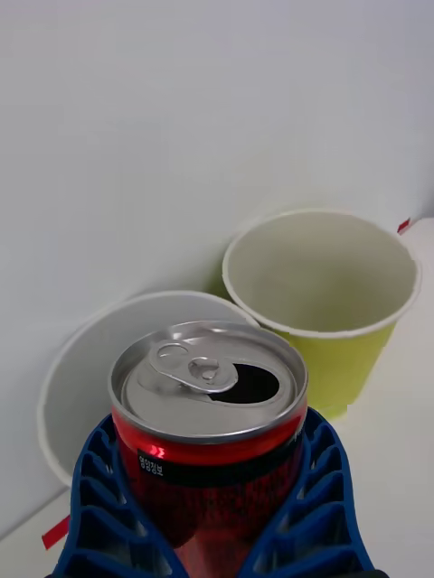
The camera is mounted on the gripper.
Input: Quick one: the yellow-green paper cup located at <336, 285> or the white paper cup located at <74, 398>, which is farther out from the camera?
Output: The yellow-green paper cup
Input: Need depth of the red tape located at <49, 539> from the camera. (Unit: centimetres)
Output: Roughly 42.8 cm
